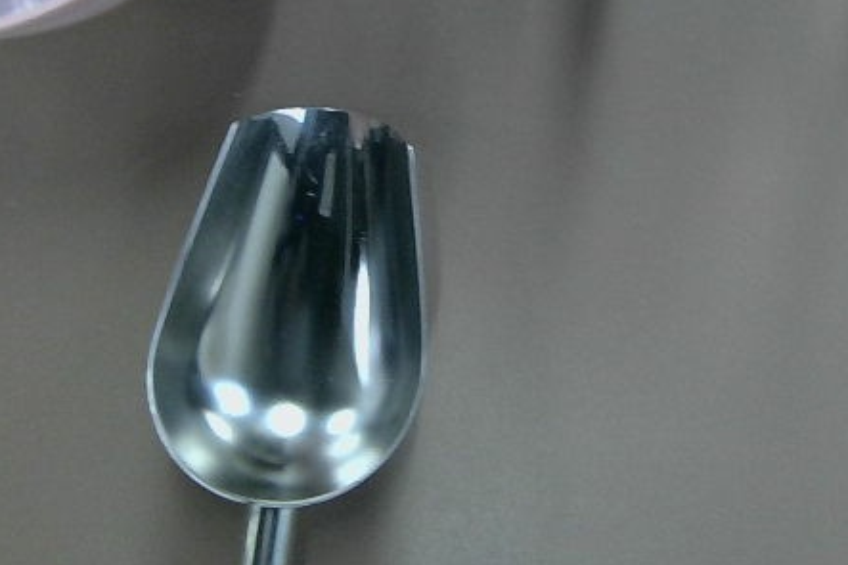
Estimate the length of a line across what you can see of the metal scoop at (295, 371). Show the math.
Physical span ≈ 9.9 cm
Edge pixels: (158, 321), (414, 414)
Span in the image = sqrt((414 - 158)^2 + (414 - 321)^2) = 272 px
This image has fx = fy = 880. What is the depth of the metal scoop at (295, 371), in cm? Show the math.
Depth = focal length * physical span / span in the image = 880 * 9.9 / 272 = 32.0 cm
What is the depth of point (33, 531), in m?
0.35
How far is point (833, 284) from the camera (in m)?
0.37
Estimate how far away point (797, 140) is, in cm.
36.9
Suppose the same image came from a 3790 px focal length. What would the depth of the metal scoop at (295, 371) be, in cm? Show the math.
Depth = focal length * physical span / span in the image = 3790 * 9.9 / 272 = 137.9 cm
